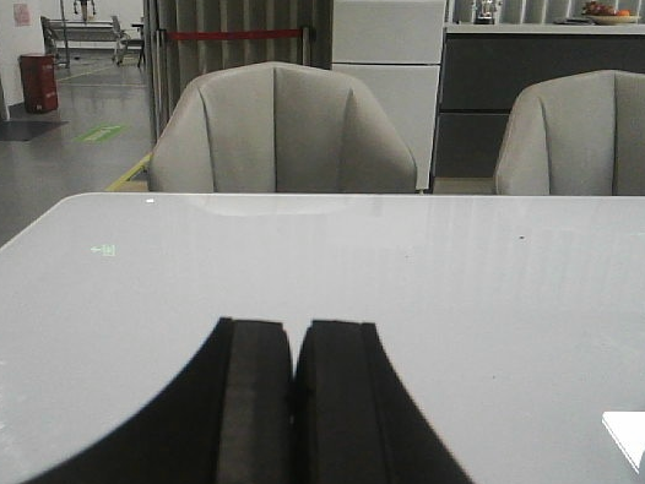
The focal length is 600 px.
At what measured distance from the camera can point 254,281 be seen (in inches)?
24.52

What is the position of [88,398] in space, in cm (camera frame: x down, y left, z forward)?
(11.3, 16.8, 43.2)

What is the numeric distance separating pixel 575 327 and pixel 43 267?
537 mm

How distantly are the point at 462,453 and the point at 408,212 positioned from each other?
482 mm

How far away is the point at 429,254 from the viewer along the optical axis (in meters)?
0.698

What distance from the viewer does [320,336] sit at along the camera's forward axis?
108mm

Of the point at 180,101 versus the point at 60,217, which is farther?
the point at 180,101

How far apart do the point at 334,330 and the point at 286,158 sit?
109.8cm

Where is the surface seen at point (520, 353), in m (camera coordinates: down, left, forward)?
(0.091, -0.162, 0.504)

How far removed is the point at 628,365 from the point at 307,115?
811 mm

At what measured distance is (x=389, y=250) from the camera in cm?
70.8

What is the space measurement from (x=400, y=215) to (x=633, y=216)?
12.41 inches

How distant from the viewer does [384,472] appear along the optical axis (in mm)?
77

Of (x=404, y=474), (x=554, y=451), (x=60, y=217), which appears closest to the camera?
(x=404, y=474)

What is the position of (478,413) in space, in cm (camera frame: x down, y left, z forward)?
(11.9, -10.8, 42.9)

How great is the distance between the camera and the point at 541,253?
70.8 cm

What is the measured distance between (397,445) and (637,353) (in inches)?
19.55

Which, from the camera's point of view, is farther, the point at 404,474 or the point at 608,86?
the point at 608,86

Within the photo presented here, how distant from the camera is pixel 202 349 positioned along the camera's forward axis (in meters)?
0.101

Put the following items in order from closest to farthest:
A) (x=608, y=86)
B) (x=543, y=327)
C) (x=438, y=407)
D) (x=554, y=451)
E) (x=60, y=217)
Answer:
(x=554, y=451) < (x=438, y=407) < (x=543, y=327) < (x=60, y=217) < (x=608, y=86)

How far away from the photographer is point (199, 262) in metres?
0.664

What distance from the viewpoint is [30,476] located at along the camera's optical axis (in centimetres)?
36.1
